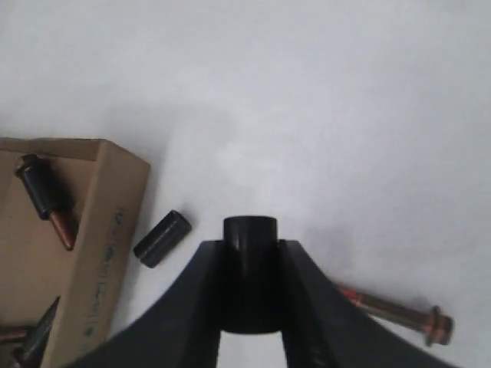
1. Guess the length of the loose sleeve at column 162, row 238. Round it.
4 cm
2. Give me the width of the loose sleeve at column 162, row 238, please. Round it.
2 cm
3. Tell me the distance from the camera to the black sleeve at column 249, row 287. Round it.
11 cm
4. I want to know how far the loose bolt at column 398, row 314 is from the camera. Round it.
20 cm
5. distance camera the loose sleeve at column 162, row 238
Round it.
23 cm
6. what is distance of the cardboard box at column 95, row 222 to the camera
Round it.
21 cm
